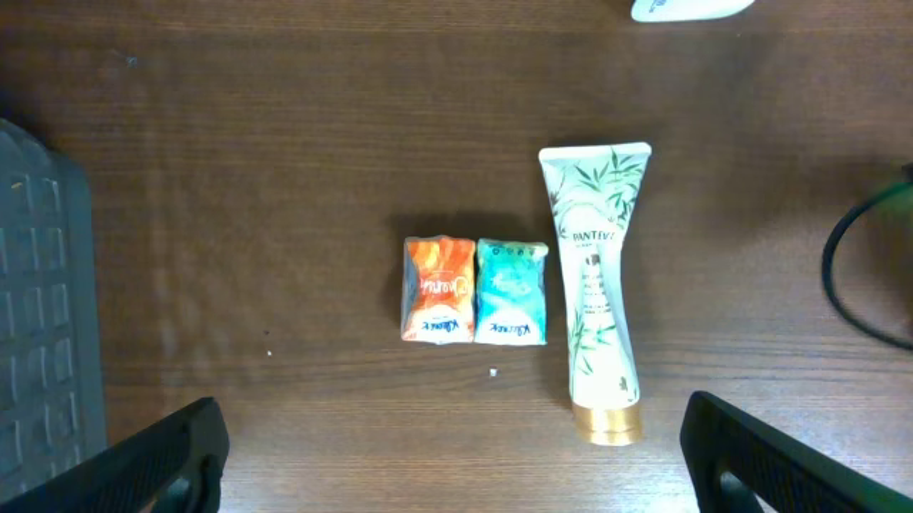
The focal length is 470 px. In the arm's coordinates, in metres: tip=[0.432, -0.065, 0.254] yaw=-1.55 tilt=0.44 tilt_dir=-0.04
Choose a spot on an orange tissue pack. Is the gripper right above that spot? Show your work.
Orange tissue pack: at (438, 272)
Where the gripper would land: (447, 299)
Offset right in the picture ~ -0.007 m
Offset up in the picture ~ 0.018 m
Picture right, in the arm's axes = (cos(yaw), sin(yaw)) = (cos(-1.55), sin(-1.55)) = (0.021, -1.000)
Picture up, in the arm's axes = (-sin(yaw), cos(yaw)) = (1.000, 0.021)
Move = offset right * picture right + offset up * picture up = -0.007 * (0.021, -1.000) + 0.018 * (1.000, 0.021) = (0.018, 0.007) m
Goal = tip + move = (0.432, -0.065) + (0.018, 0.007) = (0.450, -0.058) m
Length of the move = sqrt(0.018**2 + 0.007**2) = 0.019 m
Lined up (within 0.02 m)? 0.019 < 0.02, so yes
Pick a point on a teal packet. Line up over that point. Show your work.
Teal packet: at (511, 261)
Where the gripper would land: (447, 299)
Offset right in the picture ~ 0.045 m
Offset up in the picture ~ 0.027 m
Picture right, in the arm's axes = (cos(yaw), sin(yaw)) = (cos(-1.55), sin(-1.55)) = (0.021, -1.000)
Picture up, in the arm's axes = (-sin(yaw), cos(yaw)) = (1.000, 0.021)
Move = offset right * picture right + offset up * picture up = 0.045 * (0.021, -1.000) + 0.027 * (1.000, 0.021) = (0.028, -0.044) m
Goal = tip + move = (0.432, -0.065) + (0.028, -0.044) = (0.460, -0.109) m
Length of the move = sqrt(0.028**2 + (-0.044)**2) = 0.052 m
Already lined up (within 0.02 m)? 0.052 >= 0.02, so no
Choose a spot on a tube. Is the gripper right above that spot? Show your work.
Tube: at (594, 173)
Where the gripper would land: (447, 299)
Offset right in the picture ~ 0.102 m
Offset up in the picture ~ 0.089 m
Picture right, in the arm's axes = (cos(yaw), sin(yaw)) = (cos(-1.55), sin(-1.55)) = (0.021, -1.000)
Picture up, in the arm's axes = (-sin(yaw), cos(yaw)) = (1.000, 0.021)
Move = offset right * picture right + offset up * picture up = 0.102 * (0.021, -1.000) + 0.089 * (1.000, 0.021) = (0.091, -0.100) m
Goal = tip + move = (0.432, -0.065) + (0.091, -0.100) = (0.523, -0.165) m
Length of the move = sqrt(0.091**2 + (-0.100)**2) = 0.135 m
Lined up (within 0.02 m)? 0.135 >= 0.02, so no
